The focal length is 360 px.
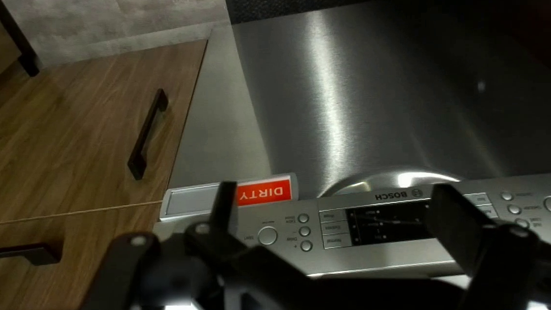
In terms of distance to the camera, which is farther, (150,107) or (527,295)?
(150,107)

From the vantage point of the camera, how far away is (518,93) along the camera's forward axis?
0.535m

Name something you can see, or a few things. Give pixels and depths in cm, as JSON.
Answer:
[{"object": "big round button", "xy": [267, 236], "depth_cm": 39.7}, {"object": "small buttons", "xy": [304, 230], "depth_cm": 39.4}]

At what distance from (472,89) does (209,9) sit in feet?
2.363

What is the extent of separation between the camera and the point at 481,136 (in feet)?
1.557

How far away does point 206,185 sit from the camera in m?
0.472

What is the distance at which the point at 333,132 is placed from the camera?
20.75 inches

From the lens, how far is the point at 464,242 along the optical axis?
13.5cm

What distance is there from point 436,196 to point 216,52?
0.743m

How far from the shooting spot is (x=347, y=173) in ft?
1.501

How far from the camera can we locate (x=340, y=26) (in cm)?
82.4

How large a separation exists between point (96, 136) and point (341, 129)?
452mm

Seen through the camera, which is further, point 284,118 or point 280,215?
point 284,118

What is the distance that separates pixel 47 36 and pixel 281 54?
73.4 cm

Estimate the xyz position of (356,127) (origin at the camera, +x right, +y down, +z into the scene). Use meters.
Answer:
(0.119, -0.040, 0.527)

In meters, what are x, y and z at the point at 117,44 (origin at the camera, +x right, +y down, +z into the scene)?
(-0.468, -0.327, 1.049)

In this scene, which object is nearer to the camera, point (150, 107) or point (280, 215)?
point (280, 215)

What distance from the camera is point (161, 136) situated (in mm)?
628
